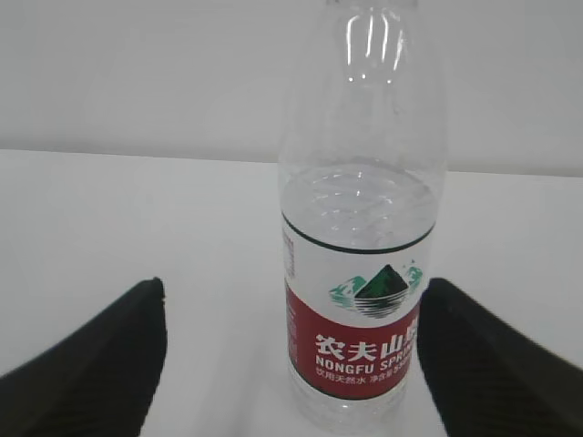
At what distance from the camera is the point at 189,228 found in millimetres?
372

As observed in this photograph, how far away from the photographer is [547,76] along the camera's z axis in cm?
38.3

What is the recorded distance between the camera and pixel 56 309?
0.304 metres

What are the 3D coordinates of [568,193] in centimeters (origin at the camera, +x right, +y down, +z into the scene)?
(24.1, -0.7, 39.5)

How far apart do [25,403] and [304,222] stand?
0.109 meters

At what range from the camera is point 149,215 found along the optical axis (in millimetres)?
389

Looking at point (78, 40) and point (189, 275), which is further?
point (78, 40)

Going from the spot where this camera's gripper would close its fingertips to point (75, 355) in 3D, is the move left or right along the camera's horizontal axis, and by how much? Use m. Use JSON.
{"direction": "left", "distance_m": 0.038}

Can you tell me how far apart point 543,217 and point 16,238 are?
0.431 meters

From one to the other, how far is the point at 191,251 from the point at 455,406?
276 millimetres

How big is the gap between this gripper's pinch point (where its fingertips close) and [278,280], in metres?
0.201

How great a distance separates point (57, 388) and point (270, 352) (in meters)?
0.210

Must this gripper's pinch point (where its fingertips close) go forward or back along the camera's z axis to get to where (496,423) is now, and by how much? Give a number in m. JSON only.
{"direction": "back", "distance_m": 0.041}

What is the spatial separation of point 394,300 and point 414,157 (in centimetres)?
29.6

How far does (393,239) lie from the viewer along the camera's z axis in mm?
156

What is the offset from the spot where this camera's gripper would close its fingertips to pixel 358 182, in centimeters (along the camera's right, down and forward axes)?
(2.3, -3.2, 3.1)

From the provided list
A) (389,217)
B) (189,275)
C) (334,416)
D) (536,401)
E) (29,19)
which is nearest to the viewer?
(536,401)

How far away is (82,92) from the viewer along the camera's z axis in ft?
1.499

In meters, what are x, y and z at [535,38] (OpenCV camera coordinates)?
(0.197, -0.133, 0.368)

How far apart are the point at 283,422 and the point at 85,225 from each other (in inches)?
9.63

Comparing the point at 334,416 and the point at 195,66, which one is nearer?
the point at 334,416

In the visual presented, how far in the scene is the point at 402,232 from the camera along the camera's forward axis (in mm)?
156

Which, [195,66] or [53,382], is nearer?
[53,382]

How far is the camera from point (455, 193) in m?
0.401

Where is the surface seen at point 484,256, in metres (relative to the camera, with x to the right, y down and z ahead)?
(0.141, 0.040, 0.333)

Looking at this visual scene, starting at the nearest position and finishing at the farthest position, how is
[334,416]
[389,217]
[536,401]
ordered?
1. [536,401]
2. [389,217]
3. [334,416]

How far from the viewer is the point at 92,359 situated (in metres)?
0.080
